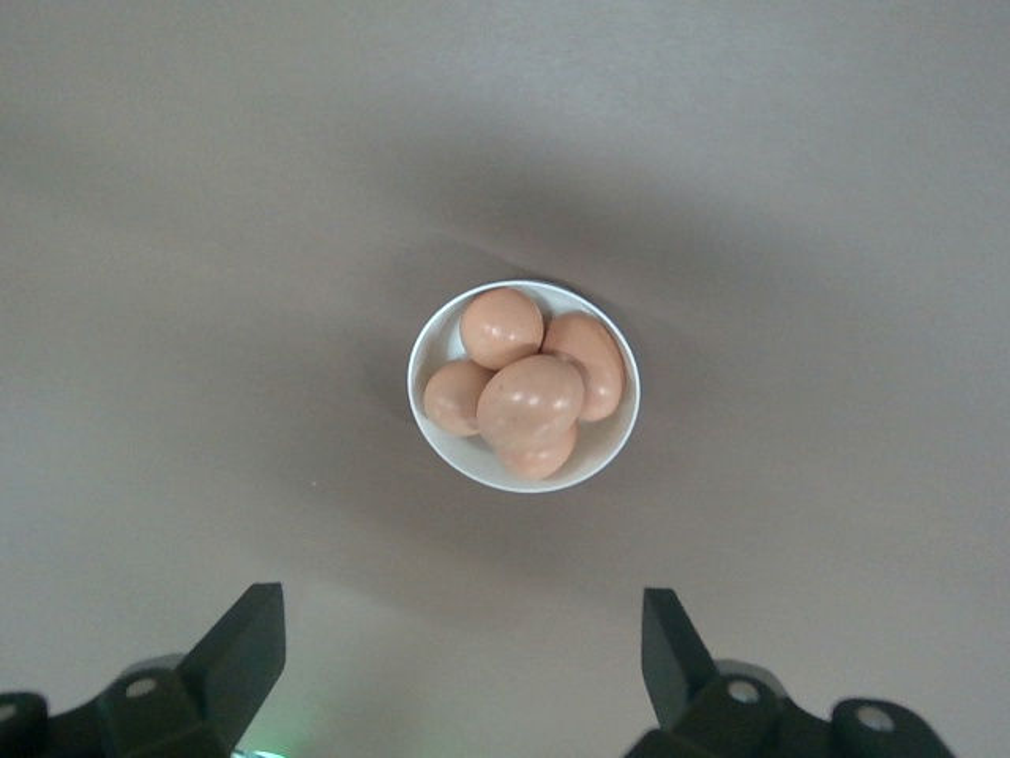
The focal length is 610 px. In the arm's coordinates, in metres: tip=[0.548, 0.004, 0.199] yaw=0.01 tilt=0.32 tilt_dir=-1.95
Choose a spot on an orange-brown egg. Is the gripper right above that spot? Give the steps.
Orange-brown egg: pixel (453, 387)
Going straight down, the gripper lands at: (517, 394)
Gap right in the picture ≈ -0.035 m
Gap up in the picture ≈ -0.008 m
Picture right, in the arm's axes = (cos(yaw), sin(yaw)) = (cos(0.01), sin(0.01)) = (1.000, 0.010)
Picture up, in the arm's axes = (-sin(yaw), cos(yaw)) = (-0.010, 1.000)
Move = gap right * picture right + gap up * picture up = -0.035 * (1.000, 0.010) + (-0.008) * (-0.010, 1.000) = (-0.035, -0.008) m
Target = tip + move = (0.548, 0.004) + (-0.035, -0.008) = (0.513, -0.004) m
Length of the move = sqrt((-0.035)^2 + (-0.008)^2) = 0.036 m
Lined up (within 0.02 m)? 0.036 >= 0.02, so no
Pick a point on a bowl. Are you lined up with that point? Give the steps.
Bowl: pixel (439, 346)
Going straight down, the gripper lands at: (517, 394)
Gap right in the picture ≈ -0.045 m
Gap up in the picture ≈ 0.008 m
Picture right, in the arm's axes = (cos(yaw), sin(yaw)) = (cos(0.01), sin(0.01)) = (1.000, 0.010)
Picture up, in the arm's axes = (-sin(yaw), cos(yaw)) = (-0.010, 1.000)
Move = gap right * picture right + gap up * picture up = -0.045 * (1.000, 0.010) + 0.008 * (-0.010, 1.000) = (-0.045, 0.008) m
Target = tip + move = (0.548, 0.004) + (-0.045, 0.008) = (0.503, 0.012) m
Length of the move = sqrt((-0.045)^2 + 0.008^2) = 0.046 m
Lined up (within 0.02 m)? 0.046 >= 0.02, so no
